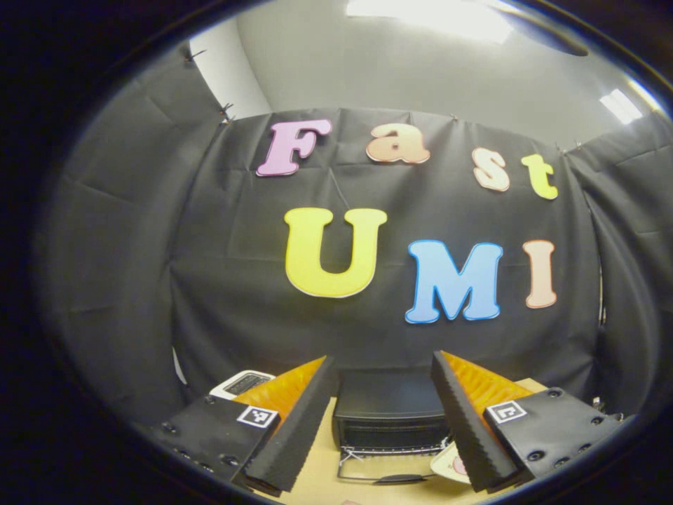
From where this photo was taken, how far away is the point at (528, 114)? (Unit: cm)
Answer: Estimated at 113.2cm.
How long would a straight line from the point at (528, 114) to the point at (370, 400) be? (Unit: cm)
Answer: Somewhere around 269.8cm.
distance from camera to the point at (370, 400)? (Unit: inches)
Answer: That's 16.0in.
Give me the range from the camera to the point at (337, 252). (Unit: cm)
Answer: 75.1cm from the camera.
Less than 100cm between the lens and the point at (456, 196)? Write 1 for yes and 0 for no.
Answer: 1
